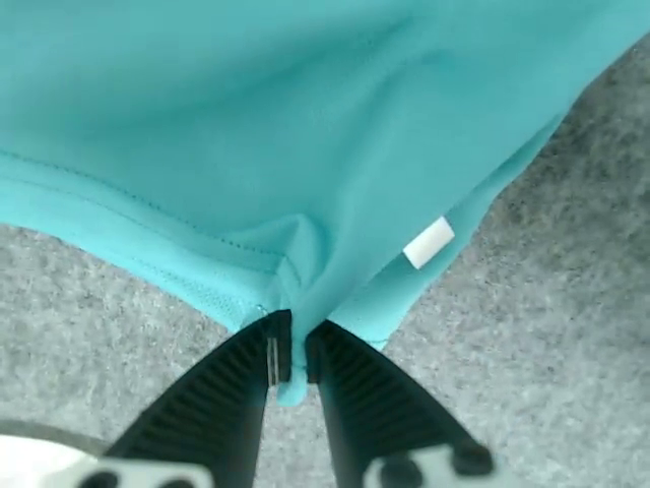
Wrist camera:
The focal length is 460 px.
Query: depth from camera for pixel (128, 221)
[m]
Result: 0.132
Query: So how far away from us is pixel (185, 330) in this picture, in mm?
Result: 159
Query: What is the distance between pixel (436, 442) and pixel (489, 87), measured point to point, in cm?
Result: 9.0
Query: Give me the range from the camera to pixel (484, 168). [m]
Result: 0.128
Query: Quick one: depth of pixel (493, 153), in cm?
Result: 12.6
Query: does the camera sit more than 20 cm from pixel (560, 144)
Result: No.
